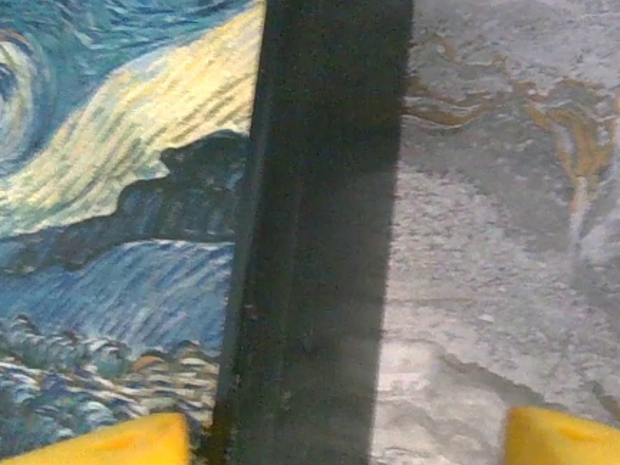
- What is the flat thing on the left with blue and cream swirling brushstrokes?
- It looks like a print of Van Gogh's The Starry Night.
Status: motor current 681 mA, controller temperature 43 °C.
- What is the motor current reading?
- 681 mA
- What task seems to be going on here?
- The gripper is open over the dark edge of the picture, perhaps about to grasp it, but the task isn't certain.
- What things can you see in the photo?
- A swirly painting print, a dark edge or strip, a grey stone-look surface and two yellow gripper fingers.
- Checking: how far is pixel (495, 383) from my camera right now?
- About 15.6 cm.
